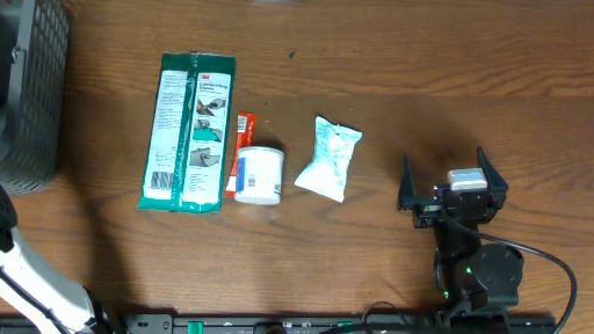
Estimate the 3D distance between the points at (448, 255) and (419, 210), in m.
0.066
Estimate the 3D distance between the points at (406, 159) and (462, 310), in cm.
21.5
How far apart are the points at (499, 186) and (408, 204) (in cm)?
11.7
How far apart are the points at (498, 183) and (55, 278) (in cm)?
57.8
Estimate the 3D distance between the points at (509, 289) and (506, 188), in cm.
15.7
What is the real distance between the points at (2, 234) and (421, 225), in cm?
53.8
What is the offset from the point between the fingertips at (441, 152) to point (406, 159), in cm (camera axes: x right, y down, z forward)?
-5.2, 1.0, -0.5
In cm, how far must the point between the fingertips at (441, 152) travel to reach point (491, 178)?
8.0
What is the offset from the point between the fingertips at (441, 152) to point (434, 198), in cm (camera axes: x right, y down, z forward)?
-3.2, 5.9, -6.1
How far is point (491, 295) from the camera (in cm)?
58.0
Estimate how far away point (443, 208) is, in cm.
69.6
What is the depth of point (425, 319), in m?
0.707
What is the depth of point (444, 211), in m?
0.695
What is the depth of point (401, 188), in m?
0.723
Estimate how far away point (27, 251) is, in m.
0.600
